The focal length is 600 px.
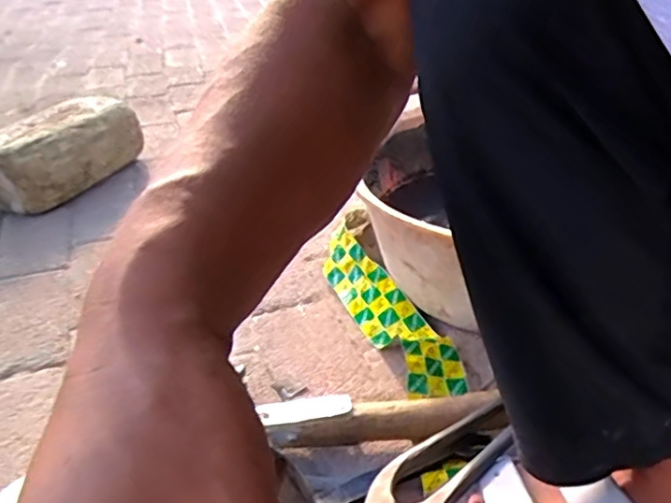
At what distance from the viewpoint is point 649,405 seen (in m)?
0.364

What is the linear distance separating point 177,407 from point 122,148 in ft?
3.172

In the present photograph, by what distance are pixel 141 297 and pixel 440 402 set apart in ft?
1.380

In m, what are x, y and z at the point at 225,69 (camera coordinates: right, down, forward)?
(-0.049, -0.081, 0.271)

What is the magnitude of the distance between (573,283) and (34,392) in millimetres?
568

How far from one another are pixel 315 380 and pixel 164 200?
453 mm

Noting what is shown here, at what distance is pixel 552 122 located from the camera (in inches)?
9.04

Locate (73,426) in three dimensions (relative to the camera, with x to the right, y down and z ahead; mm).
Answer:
(-72, 48, 168)

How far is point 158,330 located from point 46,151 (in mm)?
861

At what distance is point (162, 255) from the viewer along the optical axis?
0.640ft

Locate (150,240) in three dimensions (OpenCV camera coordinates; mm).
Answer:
(-60, -3, 198)

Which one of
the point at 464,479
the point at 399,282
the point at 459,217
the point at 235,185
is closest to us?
the point at 235,185

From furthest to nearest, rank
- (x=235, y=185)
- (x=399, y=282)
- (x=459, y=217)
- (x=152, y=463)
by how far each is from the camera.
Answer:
(x=399, y=282)
(x=459, y=217)
(x=235, y=185)
(x=152, y=463)

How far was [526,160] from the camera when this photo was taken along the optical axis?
246mm

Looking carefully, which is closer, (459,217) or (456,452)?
(459,217)

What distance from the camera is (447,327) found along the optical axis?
69.5cm

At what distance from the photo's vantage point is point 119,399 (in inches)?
6.61

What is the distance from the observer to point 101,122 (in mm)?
1030

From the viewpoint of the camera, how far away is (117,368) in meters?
0.174

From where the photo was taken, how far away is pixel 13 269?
2.683 feet

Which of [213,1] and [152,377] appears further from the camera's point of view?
[213,1]

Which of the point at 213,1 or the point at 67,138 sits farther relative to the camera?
the point at 213,1

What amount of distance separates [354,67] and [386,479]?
341mm
